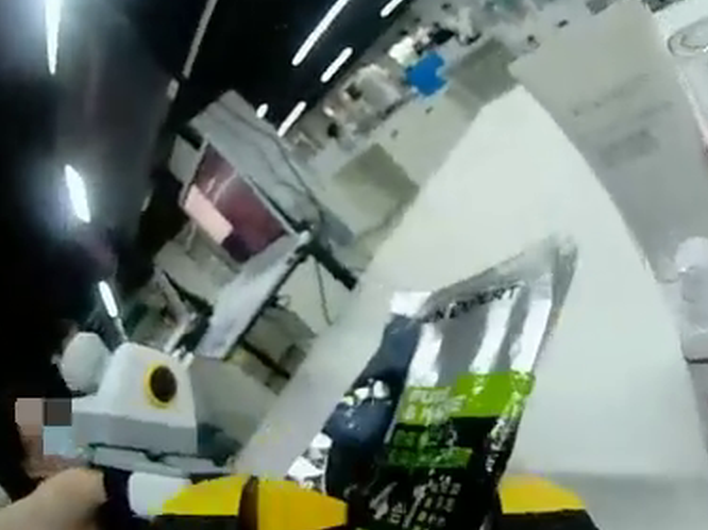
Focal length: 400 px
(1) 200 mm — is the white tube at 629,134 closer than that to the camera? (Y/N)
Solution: Y
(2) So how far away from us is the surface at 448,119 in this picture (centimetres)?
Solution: Approx. 249.6 cm
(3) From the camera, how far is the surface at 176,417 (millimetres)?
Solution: Approx. 214 mm
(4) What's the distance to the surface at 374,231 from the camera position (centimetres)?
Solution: Approx. 377.6 cm
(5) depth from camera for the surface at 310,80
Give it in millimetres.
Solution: Approx. 4832 mm
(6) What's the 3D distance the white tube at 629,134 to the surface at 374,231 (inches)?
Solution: Approx. 144.6 in
